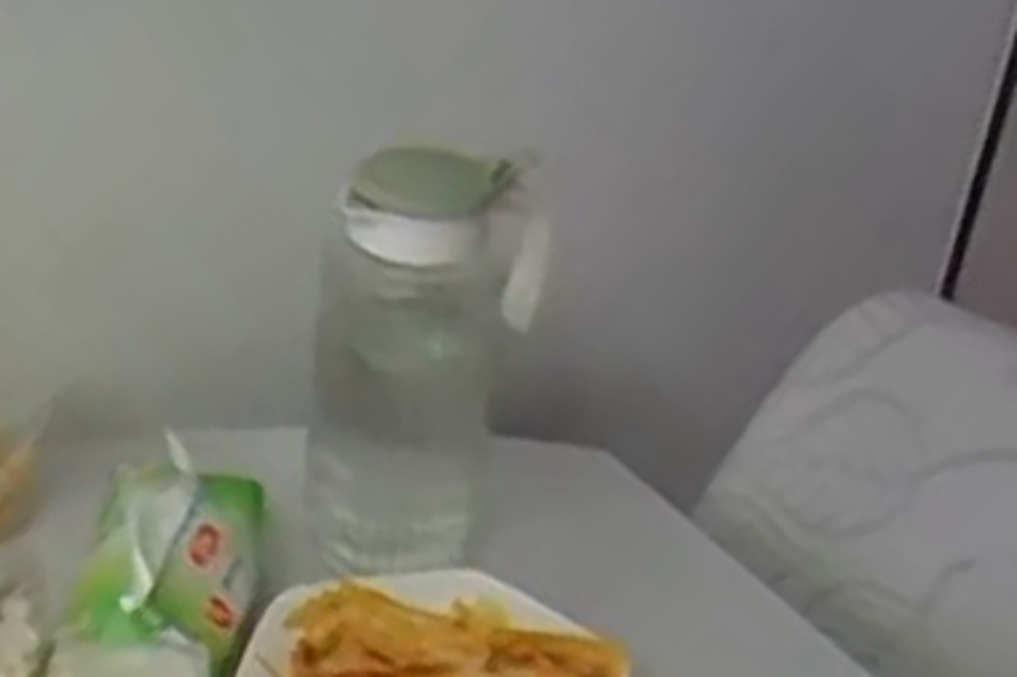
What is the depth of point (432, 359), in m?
0.981
